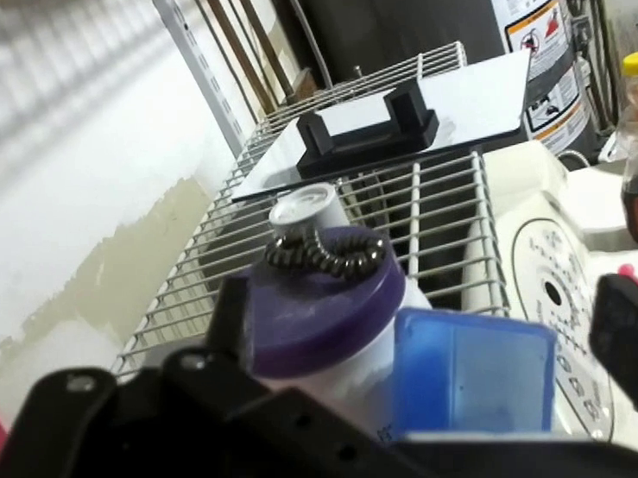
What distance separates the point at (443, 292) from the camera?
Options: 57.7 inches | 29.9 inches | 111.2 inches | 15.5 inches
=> 15.5 inches
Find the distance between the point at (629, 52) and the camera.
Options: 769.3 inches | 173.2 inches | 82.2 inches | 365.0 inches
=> 82.2 inches
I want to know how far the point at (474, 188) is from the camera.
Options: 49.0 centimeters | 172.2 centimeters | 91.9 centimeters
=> 49.0 centimeters
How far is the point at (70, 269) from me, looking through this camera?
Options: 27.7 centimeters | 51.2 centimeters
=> 51.2 centimeters
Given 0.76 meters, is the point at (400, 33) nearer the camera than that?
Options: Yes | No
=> No
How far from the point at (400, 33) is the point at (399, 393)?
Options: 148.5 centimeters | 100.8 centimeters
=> 100.8 centimeters
